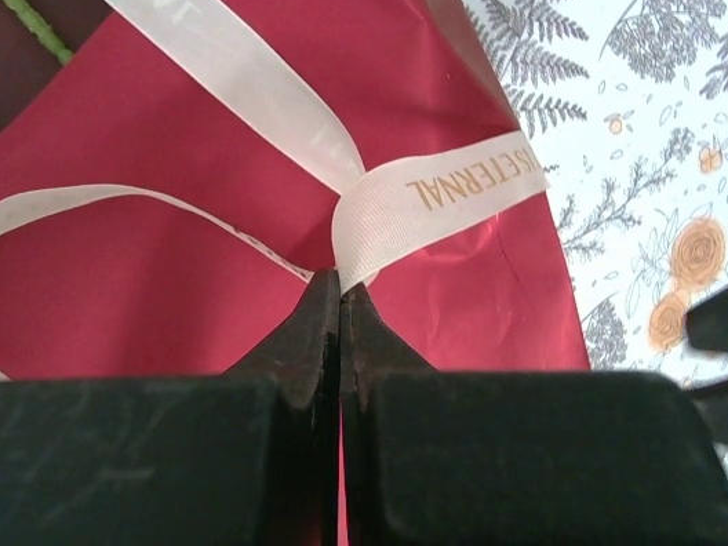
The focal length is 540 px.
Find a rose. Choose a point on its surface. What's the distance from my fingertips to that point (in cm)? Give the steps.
Where the fingertips would meet: pixel (339, 284), depth ≈ 14.9 cm
Rose: pixel (701, 248), depth ≈ 29.7 cm
Forward = object depth - fingertip depth = 29.7 - 14.9 = 14.8 cm
Right of the fingertips ≈ 20.2 cm
Down from the fingertips ≈ -0.1 cm
Straight-line distance = √(forward² + right² + down²) = √(14.8² + 20.2² + (-0.1)²) = 25.0 cm
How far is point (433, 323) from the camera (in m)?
0.220
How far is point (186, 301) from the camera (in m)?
0.184
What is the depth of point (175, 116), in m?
0.175
